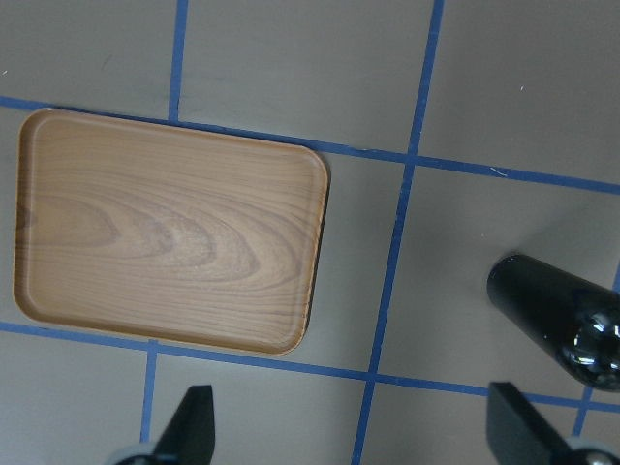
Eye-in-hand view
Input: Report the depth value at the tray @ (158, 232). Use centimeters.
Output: The depth is 46.8 centimeters.
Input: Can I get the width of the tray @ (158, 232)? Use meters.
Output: I'd say 0.312 meters.
